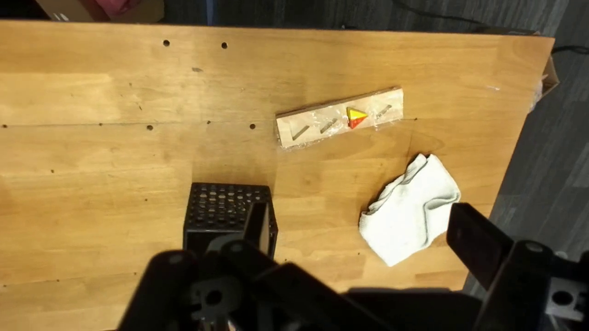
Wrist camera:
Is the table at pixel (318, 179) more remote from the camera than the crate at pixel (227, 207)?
Yes.

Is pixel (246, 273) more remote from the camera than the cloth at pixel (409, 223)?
No.

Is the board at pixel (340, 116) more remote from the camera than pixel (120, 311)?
No.

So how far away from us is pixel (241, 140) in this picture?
Roughly 56.2 cm.

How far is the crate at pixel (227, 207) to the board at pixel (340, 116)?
It's about 23.3 cm.

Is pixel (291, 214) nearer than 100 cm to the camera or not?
Yes.

